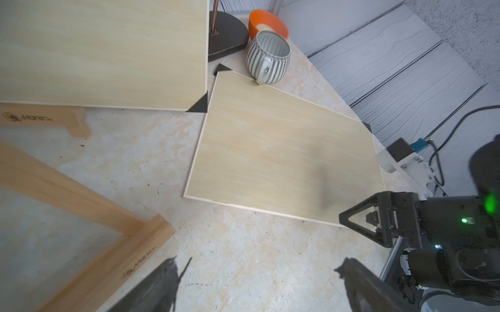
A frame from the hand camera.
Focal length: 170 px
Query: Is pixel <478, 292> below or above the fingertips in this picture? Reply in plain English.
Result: In the picture, pixel <478, 292> is below the fingertips.
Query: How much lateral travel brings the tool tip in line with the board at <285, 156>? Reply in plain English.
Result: Measured sideways from the fingers, the position of the board at <285, 156> is 0.062 metres right.
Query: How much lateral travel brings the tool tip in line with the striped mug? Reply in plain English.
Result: Measured sideways from the fingers, the position of the striped mug is 0.026 metres right.
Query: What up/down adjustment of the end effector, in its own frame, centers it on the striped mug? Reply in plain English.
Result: Relative to where the jaws point in the wrist view, the striped mug is 0.112 metres up.
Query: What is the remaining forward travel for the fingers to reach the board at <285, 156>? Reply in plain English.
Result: Looking down the gripper's axis, the fingertips are behind the board at <285, 156> by 0.273 metres.
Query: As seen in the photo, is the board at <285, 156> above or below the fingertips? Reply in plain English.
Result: The board at <285, 156> appears above the fingertips in the photo.
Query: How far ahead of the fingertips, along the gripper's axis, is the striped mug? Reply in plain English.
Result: Projected onto the approach axis, the distance from the fingertips to the striped mug comes to 0.359 metres.
